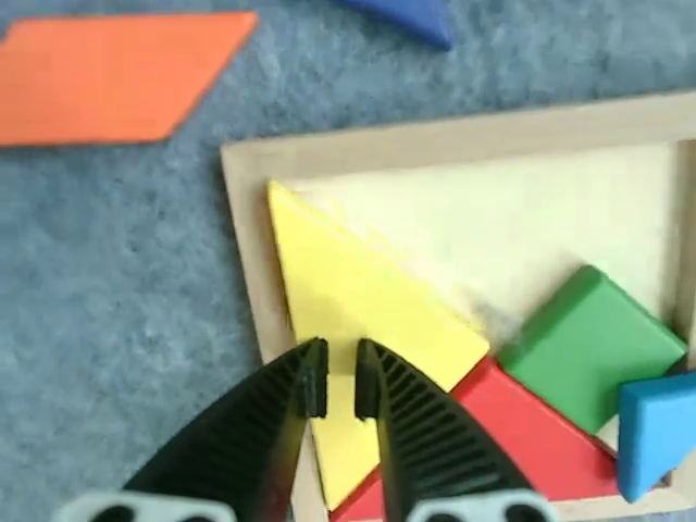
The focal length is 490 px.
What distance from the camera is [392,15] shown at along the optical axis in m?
0.099

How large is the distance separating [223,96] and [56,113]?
3.4 centimetres

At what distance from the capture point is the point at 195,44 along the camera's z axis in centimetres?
9.8

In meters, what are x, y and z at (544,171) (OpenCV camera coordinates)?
(0.043, -0.021, 0.117)

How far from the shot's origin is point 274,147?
106 millimetres

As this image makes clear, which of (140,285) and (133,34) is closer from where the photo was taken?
(133,34)

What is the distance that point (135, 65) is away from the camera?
9.9 centimetres

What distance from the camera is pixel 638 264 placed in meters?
0.126

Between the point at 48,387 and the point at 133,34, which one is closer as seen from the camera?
the point at 133,34

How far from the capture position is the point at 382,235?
0.120 metres

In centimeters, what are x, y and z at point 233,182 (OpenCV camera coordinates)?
(-2.8, -1.7, 10.8)

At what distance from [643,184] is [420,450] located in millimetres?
84

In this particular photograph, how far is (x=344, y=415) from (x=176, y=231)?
64mm

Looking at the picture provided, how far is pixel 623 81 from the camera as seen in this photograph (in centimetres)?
11.3

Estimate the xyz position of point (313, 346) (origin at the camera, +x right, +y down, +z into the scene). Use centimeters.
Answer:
(-1.1, 2.0, 11.6)

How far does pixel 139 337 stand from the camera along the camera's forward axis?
128 mm

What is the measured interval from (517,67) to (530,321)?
0.063 metres

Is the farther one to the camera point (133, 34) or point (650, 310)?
point (650, 310)

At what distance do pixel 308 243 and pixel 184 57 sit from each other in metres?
0.046

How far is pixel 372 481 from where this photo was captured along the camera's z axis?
0.138 m
